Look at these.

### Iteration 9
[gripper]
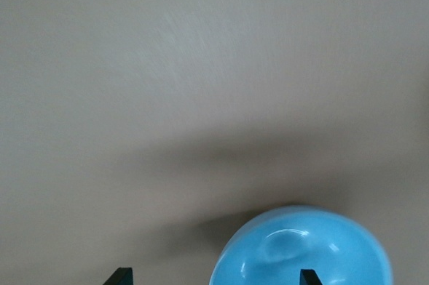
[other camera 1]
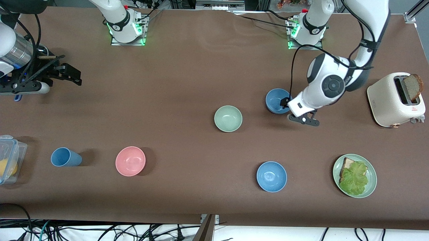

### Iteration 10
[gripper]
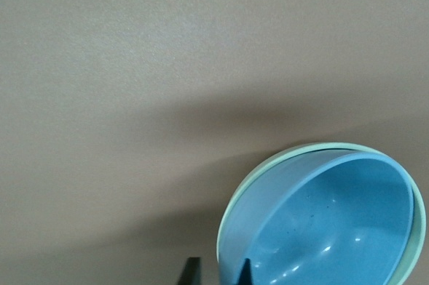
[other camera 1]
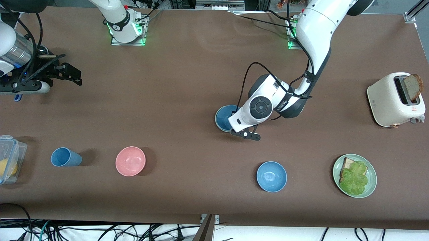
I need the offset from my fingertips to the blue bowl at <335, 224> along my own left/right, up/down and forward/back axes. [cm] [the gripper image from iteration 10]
8.4 centimeters to the right, 1.8 centimeters up and 4.4 centimeters forward
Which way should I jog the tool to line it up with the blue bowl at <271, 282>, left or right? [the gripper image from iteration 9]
right
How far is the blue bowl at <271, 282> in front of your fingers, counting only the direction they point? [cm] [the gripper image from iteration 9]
roughly 8.8 centimeters
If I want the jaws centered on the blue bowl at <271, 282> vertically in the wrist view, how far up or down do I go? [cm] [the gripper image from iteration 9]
4.9 centimeters down
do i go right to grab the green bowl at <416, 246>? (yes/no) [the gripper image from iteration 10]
yes
